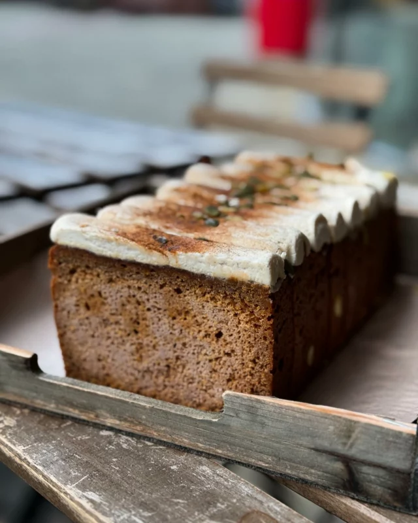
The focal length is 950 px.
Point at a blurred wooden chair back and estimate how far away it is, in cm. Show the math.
Pixel: (299, 80)
Edge pixels: (197, 105), (379, 103)
Size in the image = sqrt((379 - 197)**2 + (105 - 103)**2) = 182 px
Actual size ~ 38.0 cm
Distance from the camera = focal length * actual size / size in the image = 950 * 38.0 / 182 = 198.4 cm
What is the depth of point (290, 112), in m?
2.418
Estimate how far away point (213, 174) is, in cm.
117.4
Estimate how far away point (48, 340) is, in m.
1.123
